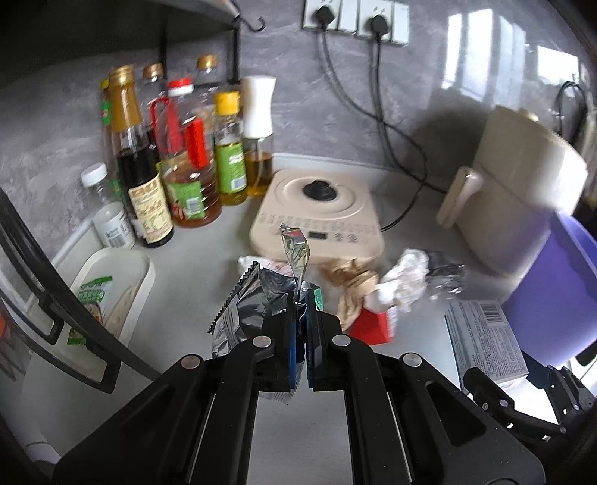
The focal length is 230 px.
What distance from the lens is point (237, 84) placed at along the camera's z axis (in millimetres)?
318

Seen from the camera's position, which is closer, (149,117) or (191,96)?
(191,96)

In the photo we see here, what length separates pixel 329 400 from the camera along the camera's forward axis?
0.164m

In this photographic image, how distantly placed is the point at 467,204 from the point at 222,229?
41.8 centimetres

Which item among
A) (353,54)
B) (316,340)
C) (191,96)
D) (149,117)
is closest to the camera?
(316,340)

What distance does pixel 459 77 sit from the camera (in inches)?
10.50

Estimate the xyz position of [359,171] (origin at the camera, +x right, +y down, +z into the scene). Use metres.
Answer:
(0.119, -0.133, 0.421)

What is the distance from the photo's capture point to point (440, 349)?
19.7 cm

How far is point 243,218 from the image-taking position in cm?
35.0

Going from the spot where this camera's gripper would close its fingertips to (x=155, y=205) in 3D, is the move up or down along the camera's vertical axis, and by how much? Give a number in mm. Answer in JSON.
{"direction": "up", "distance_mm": 80}

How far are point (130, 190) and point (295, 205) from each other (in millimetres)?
231

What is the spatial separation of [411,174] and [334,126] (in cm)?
17.8

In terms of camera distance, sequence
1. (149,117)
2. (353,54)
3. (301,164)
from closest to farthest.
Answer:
(149,117) < (353,54) < (301,164)

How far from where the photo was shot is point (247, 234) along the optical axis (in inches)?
12.68

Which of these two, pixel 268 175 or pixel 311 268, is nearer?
pixel 311 268

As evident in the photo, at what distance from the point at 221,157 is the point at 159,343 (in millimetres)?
267

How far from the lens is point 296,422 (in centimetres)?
14.7

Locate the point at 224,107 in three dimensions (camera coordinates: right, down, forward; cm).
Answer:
(-10.3, -18.6, 27.3)

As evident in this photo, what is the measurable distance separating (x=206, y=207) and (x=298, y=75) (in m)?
0.272

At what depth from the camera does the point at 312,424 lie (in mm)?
146

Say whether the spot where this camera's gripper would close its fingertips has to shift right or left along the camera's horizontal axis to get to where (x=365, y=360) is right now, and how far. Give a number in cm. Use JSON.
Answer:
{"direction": "right", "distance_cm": 2.3}

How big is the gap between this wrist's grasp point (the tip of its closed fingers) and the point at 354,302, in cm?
8.2

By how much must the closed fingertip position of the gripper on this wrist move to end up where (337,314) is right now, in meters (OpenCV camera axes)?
(0.035, 0.031, 0.063)

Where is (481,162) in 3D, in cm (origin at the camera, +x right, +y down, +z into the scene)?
(31.3, -13.2, 28.1)

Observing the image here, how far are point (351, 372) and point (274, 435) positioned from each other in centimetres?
14.5

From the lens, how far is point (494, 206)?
25.4 centimetres

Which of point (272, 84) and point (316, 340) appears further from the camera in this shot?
point (272, 84)
